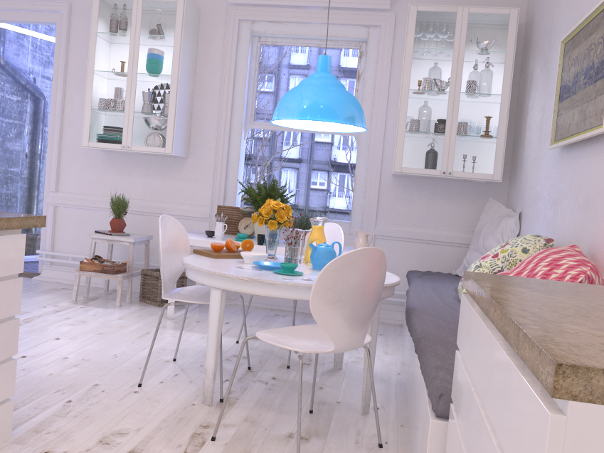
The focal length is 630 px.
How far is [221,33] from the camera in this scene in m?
5.48

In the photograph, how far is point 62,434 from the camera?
2.45 m

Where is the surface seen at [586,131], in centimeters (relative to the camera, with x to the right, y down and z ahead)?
(132, -44, 297)

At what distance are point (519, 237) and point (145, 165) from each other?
3461 millimetres

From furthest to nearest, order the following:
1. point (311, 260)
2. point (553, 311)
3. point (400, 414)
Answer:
point (311, 260) > point (400, 414) > point (553, 311)

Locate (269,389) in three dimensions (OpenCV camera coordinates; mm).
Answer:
(-169, 838, 3255)

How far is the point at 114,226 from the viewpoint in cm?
515

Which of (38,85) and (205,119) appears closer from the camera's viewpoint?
(205,119)

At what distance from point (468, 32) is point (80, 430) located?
389 centimetres

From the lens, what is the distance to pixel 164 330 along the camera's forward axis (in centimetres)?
430

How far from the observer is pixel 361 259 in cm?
236

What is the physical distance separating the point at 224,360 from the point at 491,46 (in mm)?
3058

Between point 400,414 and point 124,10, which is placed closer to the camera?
point 400,414

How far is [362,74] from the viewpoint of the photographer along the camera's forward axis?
5.46 meters

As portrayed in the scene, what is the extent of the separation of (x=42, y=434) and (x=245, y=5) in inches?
161

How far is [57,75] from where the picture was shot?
577cm

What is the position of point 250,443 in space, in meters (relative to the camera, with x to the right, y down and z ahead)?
(-0.21, 0.87, 2.55)

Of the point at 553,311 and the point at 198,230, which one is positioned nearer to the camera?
the point at 553,311

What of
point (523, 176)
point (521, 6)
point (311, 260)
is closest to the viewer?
point (311, 260)

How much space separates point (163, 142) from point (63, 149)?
1181mm

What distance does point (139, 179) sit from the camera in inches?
222

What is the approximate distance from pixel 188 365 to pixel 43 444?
4.05 feet

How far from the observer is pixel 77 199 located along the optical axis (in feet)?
18.8
